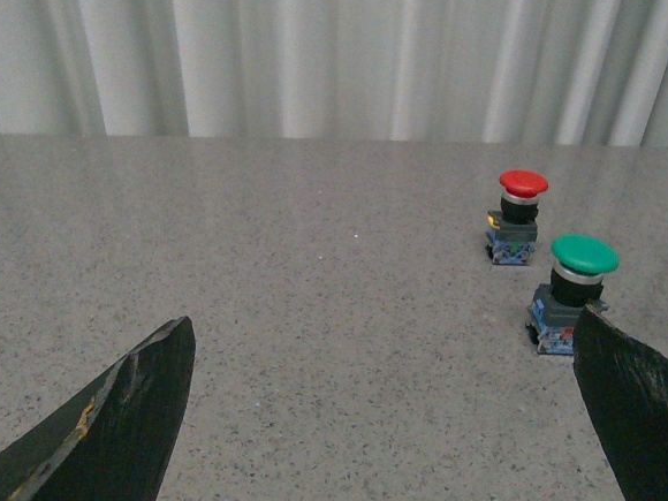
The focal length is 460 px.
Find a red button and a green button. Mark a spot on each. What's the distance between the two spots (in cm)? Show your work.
Red button: pixel (522, 183), depth ≈ 36.5 cm
Green button: pixel (583, 253), depth ≈ 27.0 cm
Gap in the image plane ≈ 5.1 cm
Depth gap = 36.5 - 27.0 = 9.5 cm
Straight-line distance = √(gap in the image plane² + depth gap²) = √(5.1² + 9.5²) = 10.8 cm
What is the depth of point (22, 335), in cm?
31.7
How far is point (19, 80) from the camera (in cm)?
67.8
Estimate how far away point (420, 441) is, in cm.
24.5
